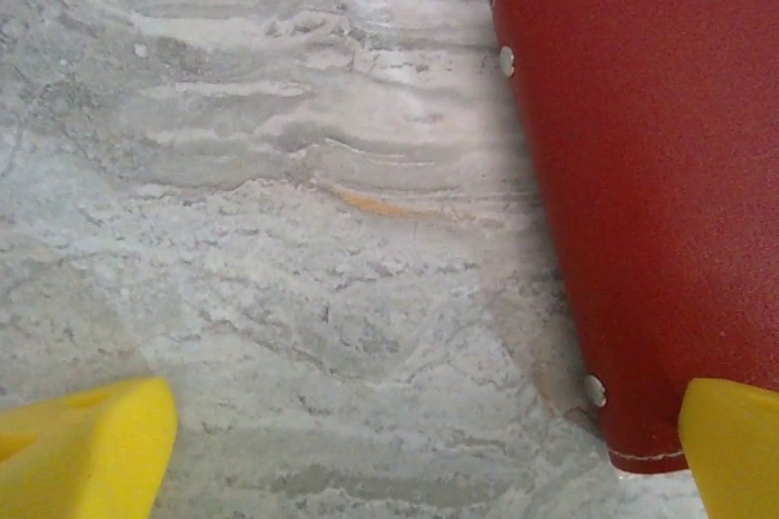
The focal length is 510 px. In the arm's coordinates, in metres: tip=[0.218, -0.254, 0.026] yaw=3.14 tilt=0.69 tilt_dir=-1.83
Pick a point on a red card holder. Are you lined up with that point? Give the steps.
Red card holder: pixel (662, 35)
Spot straight below the gripper: (414, 399)
Error right in the picture ≈ 0.041 m
Error up in the picture ≈ 0.068 m
Picture right, in the arm's axes = (cos(yaw), sin(yaw)) = (cos(3.14), sin(3.14)) = (-1.000, 0.002)
Picture up, in the arm's axes = (-sin(yaw), cos(yaw)) = (-0.002, -1.000)
Move = error right * picture right + error up * picture up = 0.041 * (-1.000, 0.002) + 0.068 * (-0.002, -1.000) = (-0.041, -0.068) m
Goal = tip + move = (0.218, -0.254) + (-0.041, -0.068) = (0.177, -0.322) m
Distance to move = sqrt((-0.041)^2 + (-0.068)^2) = 0.079 m
Lined up (within 0.02 m)? 0.079 >= 0.02, so no
